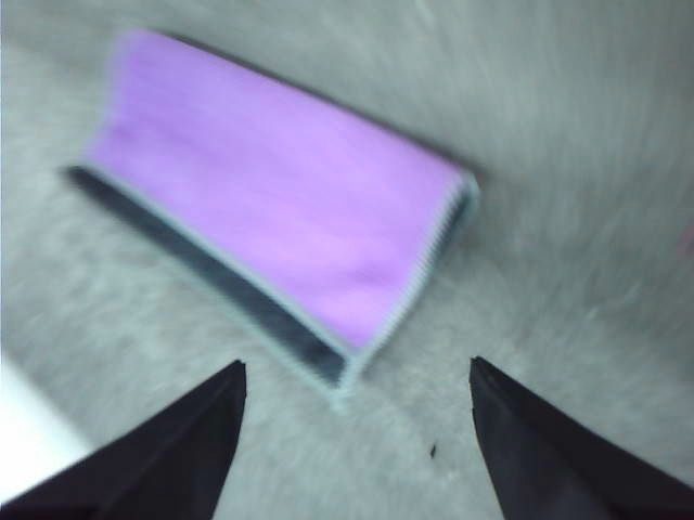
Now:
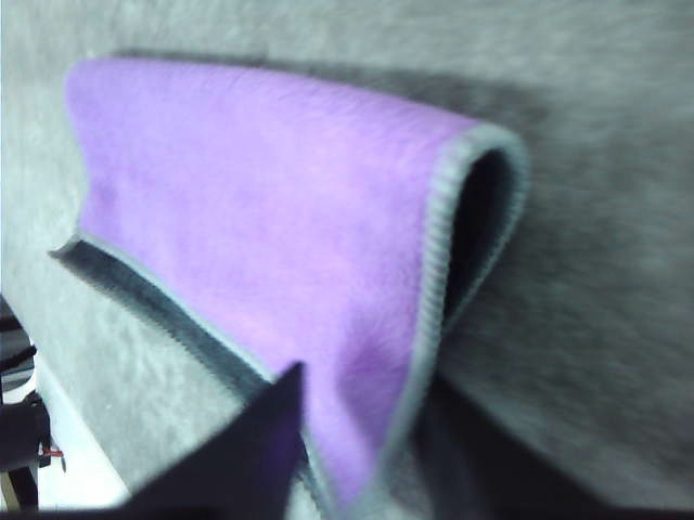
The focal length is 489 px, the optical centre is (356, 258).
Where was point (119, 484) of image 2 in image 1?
[26, 391]
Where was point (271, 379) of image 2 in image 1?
[272, 293]
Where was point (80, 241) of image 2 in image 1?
[79, 167]
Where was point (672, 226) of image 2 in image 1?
[527, 232]
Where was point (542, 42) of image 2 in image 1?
[490, 140]
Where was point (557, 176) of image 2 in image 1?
[484, 201]
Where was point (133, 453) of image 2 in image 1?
[62, 360]
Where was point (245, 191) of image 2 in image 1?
[288, 166]
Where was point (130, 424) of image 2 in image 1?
[66, 333]
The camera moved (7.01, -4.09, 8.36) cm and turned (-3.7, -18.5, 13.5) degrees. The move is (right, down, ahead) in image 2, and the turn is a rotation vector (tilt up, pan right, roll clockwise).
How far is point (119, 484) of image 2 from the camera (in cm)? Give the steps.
In image 1: (26, 391)
Lens distortion: small
Corrected for the turn = (26, 391) rotated by (3.7, 18.5, -13.5) degrees = (252, 388)
Parallax in x = 252 - 119 = 133 px
Pixels from centre = 252 - 356 = -104 px
Depth = (focal length * move right - pixels from centre * move ahead) / parallax = (489 * 7.01 - (-104) * 8.36) / 133 = (3427.89 - (-869.44)) / 133 = 4297.33 / 133 = 32.3 cm
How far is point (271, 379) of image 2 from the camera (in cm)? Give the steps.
In image 1: (272, 293)
Lens distortion: small
Corrected for the turn = (272, 293) rotated by (3.7, 18.5, -13.5) degrees = (437, 261)
Parallax in x = 437 - 271 = 166 px
Pixels from centre = 437 - 356 = 81 px
Depth = (focal length * move right - pixels from centre * move ahead) / parallax = (489 * 7.01 - 81 * 8.36) / 166 = (3427.89 - 677.16) / 166 = 2750.73 / 166 = 16.6 cm
